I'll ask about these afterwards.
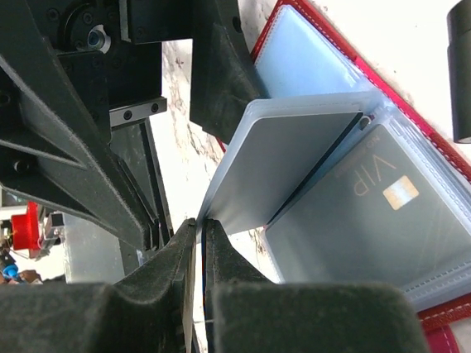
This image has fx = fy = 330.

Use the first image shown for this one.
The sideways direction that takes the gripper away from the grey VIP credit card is left.
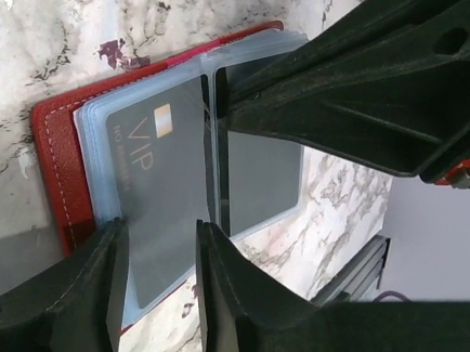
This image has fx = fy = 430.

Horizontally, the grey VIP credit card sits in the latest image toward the left.
